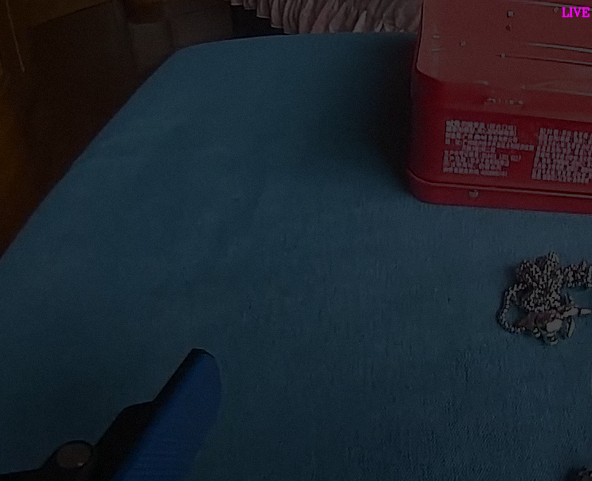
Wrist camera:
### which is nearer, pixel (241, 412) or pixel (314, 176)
Pixel (241, 412).

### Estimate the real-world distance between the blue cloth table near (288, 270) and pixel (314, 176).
Around 7.3 centimetres.

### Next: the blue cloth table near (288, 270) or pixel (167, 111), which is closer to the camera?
The blue cloth table near (288, 270).

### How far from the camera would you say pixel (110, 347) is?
Around 19.7 centimetres.

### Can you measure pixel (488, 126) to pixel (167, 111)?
Around 25.0 centimetres.

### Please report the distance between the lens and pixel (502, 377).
Around 16.2 centimetres.

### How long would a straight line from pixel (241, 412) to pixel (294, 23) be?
Around 143.9 centimetres.

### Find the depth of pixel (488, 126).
Around 20.4 centimetres.

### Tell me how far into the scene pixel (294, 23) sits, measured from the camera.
Around 141.2 centimetres.

